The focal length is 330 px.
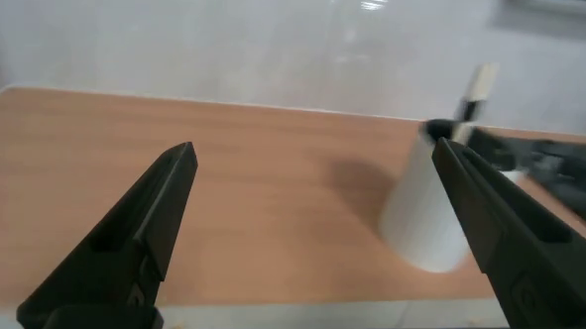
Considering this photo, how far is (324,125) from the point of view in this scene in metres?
0.872

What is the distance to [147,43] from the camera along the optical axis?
30.02 inches

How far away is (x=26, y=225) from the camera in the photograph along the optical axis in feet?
1.489

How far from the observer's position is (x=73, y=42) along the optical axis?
29.18 inches

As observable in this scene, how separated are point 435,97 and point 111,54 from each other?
0.900 m

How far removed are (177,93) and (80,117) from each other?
23.8cm

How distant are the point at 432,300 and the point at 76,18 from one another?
915 millimetres

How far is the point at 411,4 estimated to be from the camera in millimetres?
794

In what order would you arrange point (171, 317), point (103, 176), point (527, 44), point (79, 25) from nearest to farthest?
point (171, 317) → point (103, 176) → point (79, 25) → point (527, 44)

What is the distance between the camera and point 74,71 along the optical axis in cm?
78.2

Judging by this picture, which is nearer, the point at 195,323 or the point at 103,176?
the point at 195,323

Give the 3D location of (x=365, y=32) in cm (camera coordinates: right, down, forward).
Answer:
(18.5, -34.1, 82.0)

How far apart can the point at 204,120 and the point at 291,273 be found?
46.3 centimetres

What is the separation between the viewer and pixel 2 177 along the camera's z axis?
1.703 ft

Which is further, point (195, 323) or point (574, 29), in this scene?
point (574, 29)

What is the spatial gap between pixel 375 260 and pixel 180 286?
0.297m

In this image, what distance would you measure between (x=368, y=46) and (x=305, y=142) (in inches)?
12.38

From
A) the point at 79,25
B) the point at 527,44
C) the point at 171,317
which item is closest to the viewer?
the point at 171,317

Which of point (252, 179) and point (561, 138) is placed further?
point (561, 138)

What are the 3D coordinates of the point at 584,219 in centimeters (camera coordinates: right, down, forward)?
(67.3, 12.7, 72.5)

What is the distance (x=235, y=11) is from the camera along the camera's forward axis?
747 millimetres

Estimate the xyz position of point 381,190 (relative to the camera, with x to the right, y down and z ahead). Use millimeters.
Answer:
(184, 55, 670)

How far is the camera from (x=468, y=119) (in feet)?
1.361
